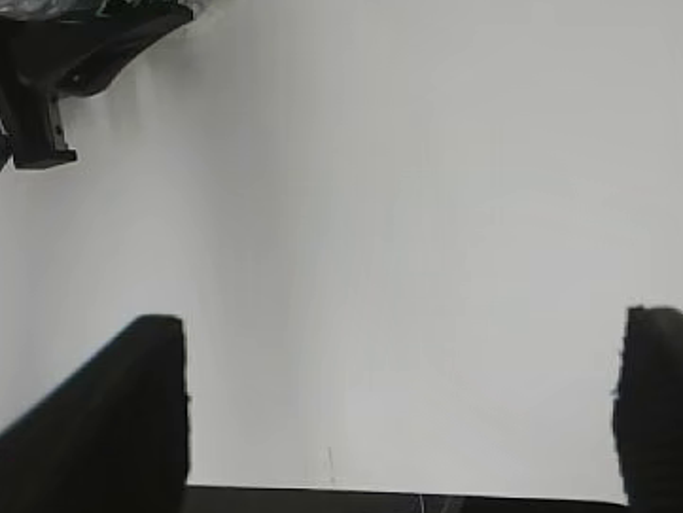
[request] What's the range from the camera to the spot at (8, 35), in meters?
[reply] around 0.398 m
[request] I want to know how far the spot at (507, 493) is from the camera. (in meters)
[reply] around 0.394 m
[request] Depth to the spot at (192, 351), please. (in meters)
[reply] around 0.491 m
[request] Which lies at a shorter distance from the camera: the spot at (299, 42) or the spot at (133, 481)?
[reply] the spot at (133, 481)
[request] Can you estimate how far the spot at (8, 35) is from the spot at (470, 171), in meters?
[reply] around 0.202 m
